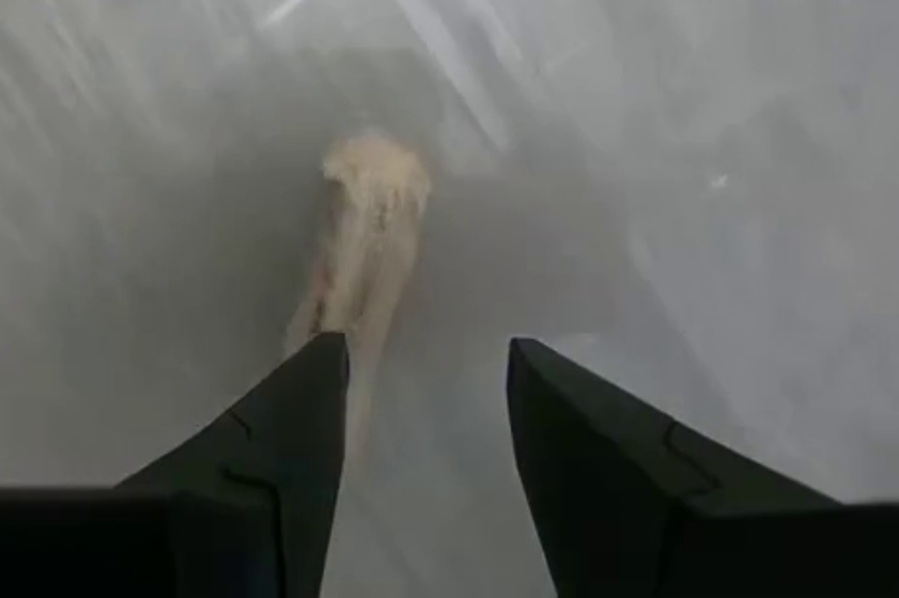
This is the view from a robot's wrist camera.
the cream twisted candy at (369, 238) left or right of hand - left
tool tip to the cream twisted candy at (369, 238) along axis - 2.1 cm
